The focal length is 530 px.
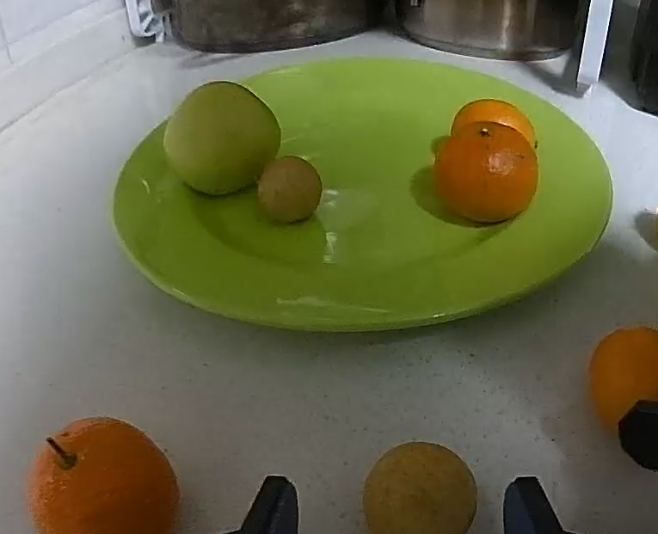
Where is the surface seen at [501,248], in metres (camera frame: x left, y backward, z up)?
(-0.061, -0.182, 0.008)

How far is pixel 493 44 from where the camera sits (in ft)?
1.184

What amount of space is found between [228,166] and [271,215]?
0.028m

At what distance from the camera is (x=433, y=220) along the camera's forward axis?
0.211 meters

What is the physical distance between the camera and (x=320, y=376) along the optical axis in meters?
0.163

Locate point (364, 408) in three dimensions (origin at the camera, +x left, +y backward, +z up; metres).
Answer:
(-0.010, -0.153, -0.042)

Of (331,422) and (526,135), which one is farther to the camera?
(526,135)

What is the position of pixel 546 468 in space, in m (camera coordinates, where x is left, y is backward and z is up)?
(-0.061, -0.131, -0.056)

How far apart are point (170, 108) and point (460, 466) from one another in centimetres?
30.2

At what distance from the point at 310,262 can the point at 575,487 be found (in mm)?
119

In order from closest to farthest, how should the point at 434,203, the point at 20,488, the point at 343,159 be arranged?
1. the point at 20,488
2. the point at 434,203
3. the point at 343,159

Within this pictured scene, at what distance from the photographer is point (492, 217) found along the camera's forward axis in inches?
7.68

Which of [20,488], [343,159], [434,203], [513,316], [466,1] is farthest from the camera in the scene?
[466,1]

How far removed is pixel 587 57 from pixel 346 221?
204 millimetres

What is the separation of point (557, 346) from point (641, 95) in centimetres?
24.1

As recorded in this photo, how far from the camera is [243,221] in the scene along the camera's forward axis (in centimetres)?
21.8

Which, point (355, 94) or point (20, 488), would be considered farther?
point (355, 94)

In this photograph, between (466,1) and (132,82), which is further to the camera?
(132,82)

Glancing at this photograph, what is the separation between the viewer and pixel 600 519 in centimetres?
11.7

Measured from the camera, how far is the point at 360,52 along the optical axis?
0.389 m

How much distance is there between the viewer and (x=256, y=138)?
0.705 ft

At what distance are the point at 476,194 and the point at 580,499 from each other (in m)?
0.114

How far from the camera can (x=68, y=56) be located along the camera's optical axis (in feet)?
1.319
